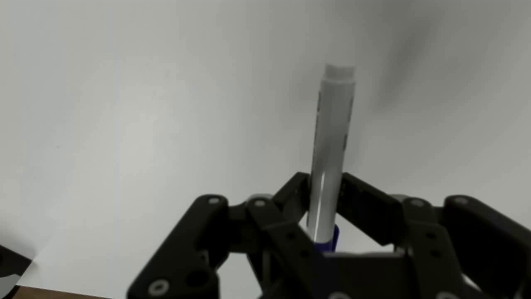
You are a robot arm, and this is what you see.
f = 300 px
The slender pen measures 0.015 m across.
